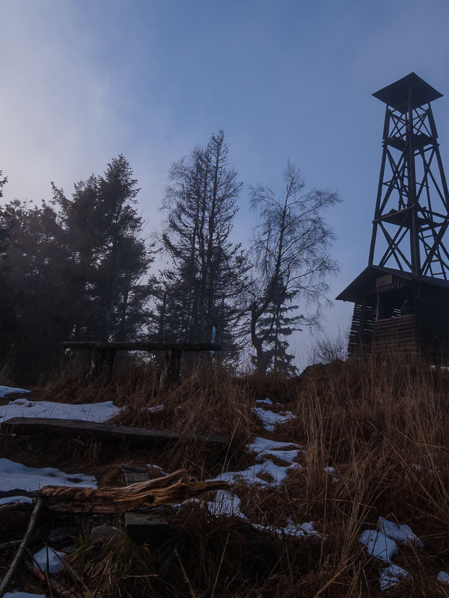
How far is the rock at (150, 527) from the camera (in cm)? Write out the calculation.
Edge pixels: (125, 526), (170, 526)
Actual size ≈ 24.1 cm
Apparent size = 170 - 125 = 45 px
Focal length ≈ 500 px
Distance from the camera = focal length × actual size / apparent size = 500 × 24.1 / 45 = 267.8 cm
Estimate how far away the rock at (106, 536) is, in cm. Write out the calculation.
Edge pixels: (89, 541), (124, 532)
Actual size ≈ 20.2 cm
Apparent size = √((124 - 89)² + (541 - 532)²) = 36 px
Distance from the camera = focal length × actual size / apparent size = 500 × 20.2 / 36 = 280.6 cm
